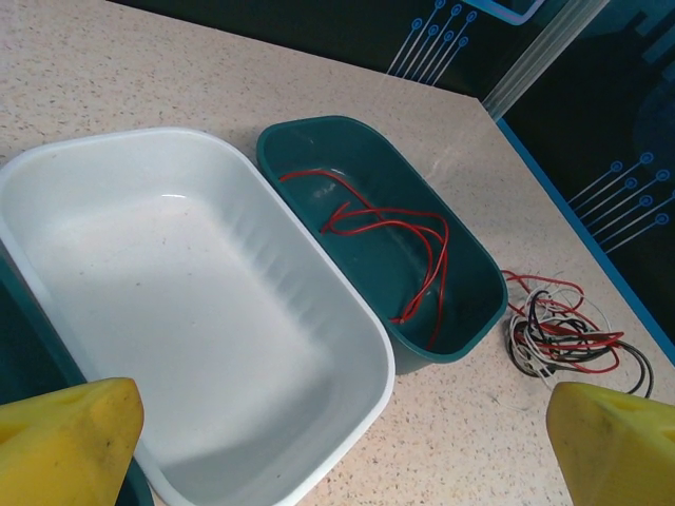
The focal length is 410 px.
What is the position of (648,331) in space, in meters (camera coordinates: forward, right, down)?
(0.615, 0.470, 0.120)

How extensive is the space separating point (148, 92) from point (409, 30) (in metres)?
0.424

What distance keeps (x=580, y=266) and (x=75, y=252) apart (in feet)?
2.088

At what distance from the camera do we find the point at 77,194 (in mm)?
274

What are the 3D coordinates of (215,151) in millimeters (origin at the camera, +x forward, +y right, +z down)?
(313, -93, -77)

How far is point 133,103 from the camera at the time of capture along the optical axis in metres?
0.382

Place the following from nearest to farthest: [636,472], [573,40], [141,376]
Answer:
[636,472] < [141,376] < [573,40]

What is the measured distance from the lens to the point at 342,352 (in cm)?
30.2

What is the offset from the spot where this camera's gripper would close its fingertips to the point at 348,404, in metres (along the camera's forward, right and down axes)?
(0.182, 0.006, 0.068)

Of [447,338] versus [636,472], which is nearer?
[636,472]

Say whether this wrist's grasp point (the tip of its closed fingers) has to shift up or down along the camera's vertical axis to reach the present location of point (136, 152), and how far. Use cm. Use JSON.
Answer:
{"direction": "up", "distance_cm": 10.5}

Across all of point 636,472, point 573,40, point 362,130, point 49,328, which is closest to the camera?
point 636,472

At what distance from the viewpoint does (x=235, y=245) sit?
33.5 centimetres

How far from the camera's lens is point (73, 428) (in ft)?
0.236

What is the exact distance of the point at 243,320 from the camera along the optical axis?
30.4 centimetres

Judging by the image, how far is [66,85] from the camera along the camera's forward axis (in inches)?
14.07

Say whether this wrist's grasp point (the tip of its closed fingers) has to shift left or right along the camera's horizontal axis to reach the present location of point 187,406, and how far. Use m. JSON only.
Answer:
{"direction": "left", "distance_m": 0.095}

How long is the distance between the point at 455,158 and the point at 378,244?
0.904 ft

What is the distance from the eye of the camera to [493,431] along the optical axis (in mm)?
355

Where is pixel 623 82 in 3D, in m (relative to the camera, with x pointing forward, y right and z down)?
(0.664, 0.469, -0.278)

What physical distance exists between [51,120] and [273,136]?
0.179 metres

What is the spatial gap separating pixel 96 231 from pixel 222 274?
0.093 meters

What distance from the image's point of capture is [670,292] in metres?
0.625

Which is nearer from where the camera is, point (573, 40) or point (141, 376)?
point (141, 376)

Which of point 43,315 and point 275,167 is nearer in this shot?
point 43,315

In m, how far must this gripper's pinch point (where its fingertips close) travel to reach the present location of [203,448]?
0.191

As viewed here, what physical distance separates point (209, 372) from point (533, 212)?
0.556 metres
